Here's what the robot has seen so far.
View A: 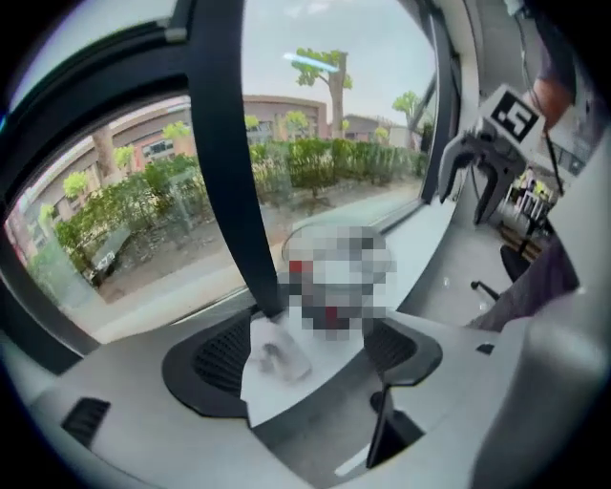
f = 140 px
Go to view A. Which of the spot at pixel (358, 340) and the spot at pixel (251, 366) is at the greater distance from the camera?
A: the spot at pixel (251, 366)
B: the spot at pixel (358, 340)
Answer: B
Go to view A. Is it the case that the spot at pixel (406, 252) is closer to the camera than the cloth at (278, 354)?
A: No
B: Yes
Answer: A
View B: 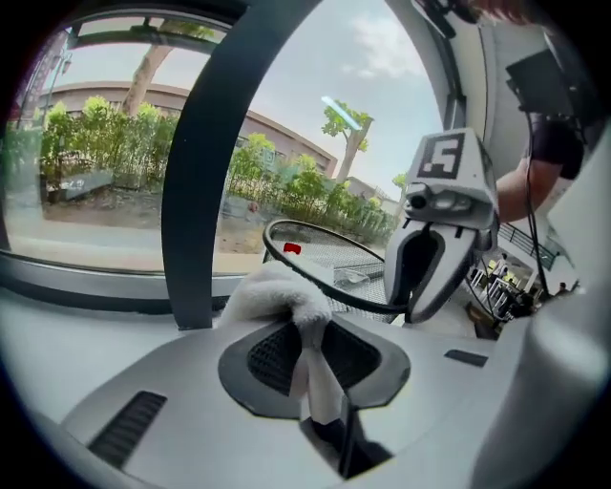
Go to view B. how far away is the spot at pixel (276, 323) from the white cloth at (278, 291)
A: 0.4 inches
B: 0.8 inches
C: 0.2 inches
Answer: B
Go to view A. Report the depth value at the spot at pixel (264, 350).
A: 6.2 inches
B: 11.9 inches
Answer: B
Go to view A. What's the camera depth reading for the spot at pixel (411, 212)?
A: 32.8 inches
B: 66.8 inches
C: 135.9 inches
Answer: A
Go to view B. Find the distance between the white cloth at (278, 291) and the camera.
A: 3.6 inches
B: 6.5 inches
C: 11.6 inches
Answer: A
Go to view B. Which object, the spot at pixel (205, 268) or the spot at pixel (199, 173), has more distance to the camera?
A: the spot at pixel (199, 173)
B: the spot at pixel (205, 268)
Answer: B
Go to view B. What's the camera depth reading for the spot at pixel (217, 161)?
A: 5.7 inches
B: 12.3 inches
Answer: A
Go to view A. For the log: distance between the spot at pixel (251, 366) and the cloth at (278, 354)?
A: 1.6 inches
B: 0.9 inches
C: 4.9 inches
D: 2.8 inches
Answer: D
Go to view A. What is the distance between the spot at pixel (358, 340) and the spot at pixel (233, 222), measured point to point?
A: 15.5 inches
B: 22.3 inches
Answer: A
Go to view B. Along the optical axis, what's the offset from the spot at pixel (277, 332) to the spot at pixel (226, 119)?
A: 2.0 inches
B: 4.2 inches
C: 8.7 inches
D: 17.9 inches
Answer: A
